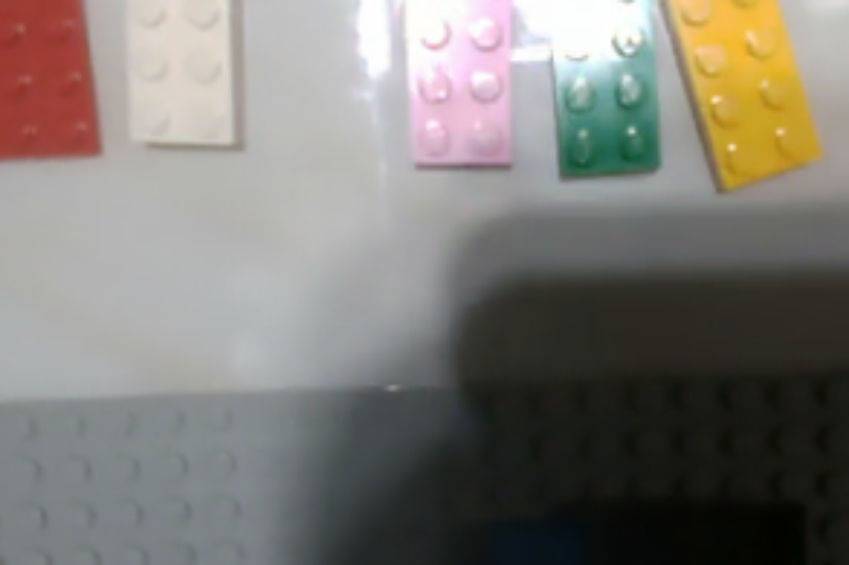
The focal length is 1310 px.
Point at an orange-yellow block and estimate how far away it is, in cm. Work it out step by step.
Pixel: (760, 143)
Endpoints: (694, 90), (791, 61)
Span in the image = √((791 − 694)² + (90 − 61)²) = 101 px
Physical span ≈ 1.6 cm
Distance from the camera = focal length × physical span ÷ span in the image = 1310 × 1.6 ÷ 101 = 20.8 cm
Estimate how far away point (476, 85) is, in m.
0.203
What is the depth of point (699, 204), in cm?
21.4
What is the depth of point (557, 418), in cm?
21.9
